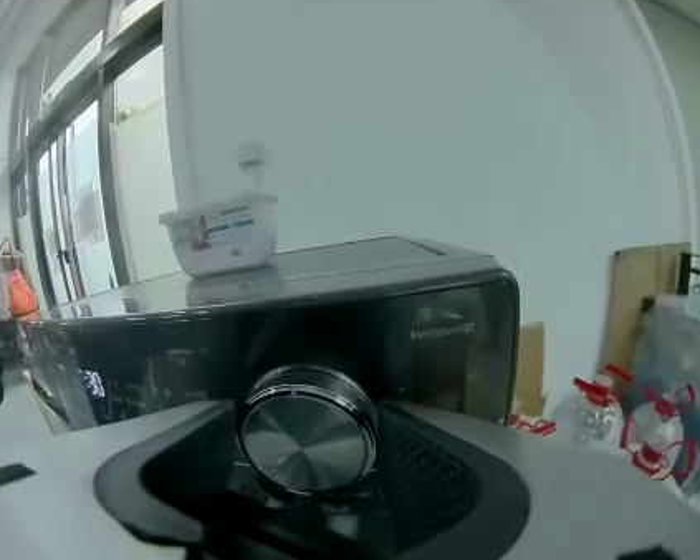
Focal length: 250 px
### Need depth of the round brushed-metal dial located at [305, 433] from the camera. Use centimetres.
About 9.5 centimetres from the camera.

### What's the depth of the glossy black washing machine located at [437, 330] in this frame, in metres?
The glossy black washing machine located at [437, 330] sits about 0.112 metres away.

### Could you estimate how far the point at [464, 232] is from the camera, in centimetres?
Roughly 83.5 centimetres from the viewpoint.

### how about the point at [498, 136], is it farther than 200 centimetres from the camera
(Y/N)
N.

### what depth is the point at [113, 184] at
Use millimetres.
It's roughly 1252 millimetres from the lens.

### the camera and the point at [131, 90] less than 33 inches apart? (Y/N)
N.

